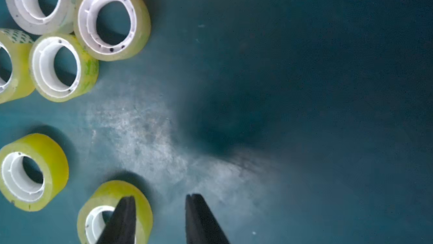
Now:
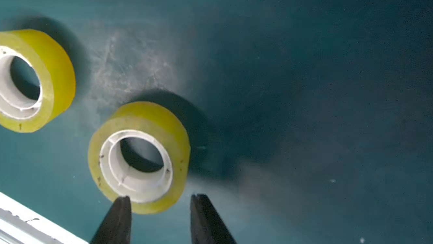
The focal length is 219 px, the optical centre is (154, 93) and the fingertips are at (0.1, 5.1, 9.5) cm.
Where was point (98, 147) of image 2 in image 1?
[83, 220]
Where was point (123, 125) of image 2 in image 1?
[99, 203]
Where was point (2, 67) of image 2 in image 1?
[17, 163]
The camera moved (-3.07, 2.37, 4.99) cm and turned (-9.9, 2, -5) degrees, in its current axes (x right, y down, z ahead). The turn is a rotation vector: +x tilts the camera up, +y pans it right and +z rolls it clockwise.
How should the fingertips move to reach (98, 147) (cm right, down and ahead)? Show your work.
Match in image 1: (83, 220)
Lens distortion: small
With the camera's turn undone = (83, 220) rotated by (9.9, -2, 5) degrees = (72, 169)
Shift in x = 72 - 98 = -26 px
Pixels from centre = 72 - 154 = -82 px
Depth = (focal length × move right - pixels from centre × move ahead) / shift = (219 × (-3.07) - (-82) × 4.99) / (-26) = (-672.33 - (-409.18)) / (-26) = -263.15 / (-26) = 10.1 cm
Right of the camera = (x - centre x) × depth / focal length = (98 - 154) × 10.1 / 219 = -2.6 cm
Down from the camera = (y - centre y) × depth / focal length = (147 - 93) × 10.1 / 219 = 2.5 cm
From the fingertips = (right, down, depth) - fingertips = (-2.6, 2.5, 10.1) - (0.1, 5.1, 9.5) = (-2.7, -2.6, 0.6) cm
Between the fingers? no
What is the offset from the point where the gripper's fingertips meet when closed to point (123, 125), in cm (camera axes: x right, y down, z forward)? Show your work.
Match in image 1: (99, 203)
Lens distortion: small
With the camera's turn undone = (99, 203) rotated by (9.9, -2, 5) degrees = (87, 155)
Shift in x = 87 - 123 = -36 px
Pixels from centre = 87 - 154 = -67 px
Depth = (focal length × move right - pixels from centre × move ahead) / shift = (219 × (-3.07) - (-67) × 4.99) / (-36) = (-672.33 - (-334.33)) / (-36) = -338 / (-36) = 9.4 cm
Right of the camera = (x - centre x) × depth / focal length = (123 - 154) × 9.4 / 219 = -1.3 cm
Down from the camera = (y - centre y) × depth / focal length = (125 - 93) × 9.4 / 219 = 1.4 cm
From the fingertips = (right, down, depth) - fingertips = (-1.3, 1.4, 9.4) - (0.1, 5.1, 9.5) = (-1.4, -3.7, -0.1) cm
Between the fingers? no
